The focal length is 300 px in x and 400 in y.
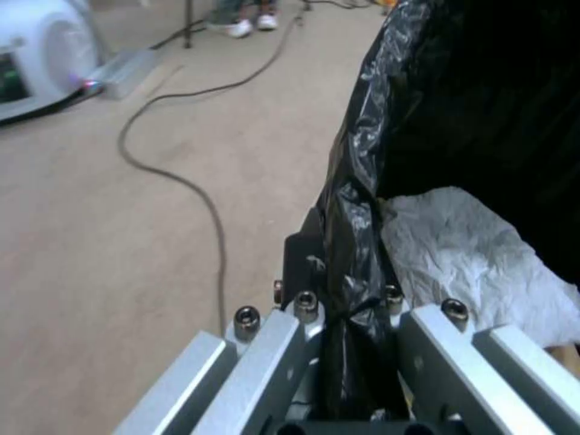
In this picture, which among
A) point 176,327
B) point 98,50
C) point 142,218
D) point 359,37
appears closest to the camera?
point 176,327

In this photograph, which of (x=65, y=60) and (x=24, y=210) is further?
(x=65, y=60)

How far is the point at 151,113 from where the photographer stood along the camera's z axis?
937 millimetres

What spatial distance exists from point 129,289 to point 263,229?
0.29 meters

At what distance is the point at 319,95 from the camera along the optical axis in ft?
3.27

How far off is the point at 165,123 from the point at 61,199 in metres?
0.32

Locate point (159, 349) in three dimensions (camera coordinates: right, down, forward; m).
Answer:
(-0.229, 0.172, 0.517)

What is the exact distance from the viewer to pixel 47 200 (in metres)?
0.72

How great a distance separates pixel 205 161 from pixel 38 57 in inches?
21.68

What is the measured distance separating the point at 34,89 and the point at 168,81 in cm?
38.7

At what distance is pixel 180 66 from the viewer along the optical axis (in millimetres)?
1121

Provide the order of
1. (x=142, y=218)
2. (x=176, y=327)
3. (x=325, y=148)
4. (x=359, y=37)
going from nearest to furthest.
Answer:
(x=176, y=327) < (x=142, y=218) < (x=325, y=148) < (x=359, y=37)

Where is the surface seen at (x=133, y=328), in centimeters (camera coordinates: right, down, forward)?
(-28.7, 15.0, 53.8)

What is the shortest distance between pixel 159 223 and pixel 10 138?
1.937 ft

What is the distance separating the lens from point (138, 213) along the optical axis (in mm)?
697

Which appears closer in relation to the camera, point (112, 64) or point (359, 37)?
point (112, 64)

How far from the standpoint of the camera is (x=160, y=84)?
3.418ft

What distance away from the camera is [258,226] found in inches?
26.55

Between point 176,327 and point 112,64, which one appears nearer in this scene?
point 176,327

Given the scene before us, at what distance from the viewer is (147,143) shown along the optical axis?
2.779 feet

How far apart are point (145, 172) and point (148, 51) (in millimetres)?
538

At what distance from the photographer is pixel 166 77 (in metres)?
1.07

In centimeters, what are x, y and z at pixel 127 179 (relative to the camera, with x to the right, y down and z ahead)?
(-42.2, -8.1, 76.1)
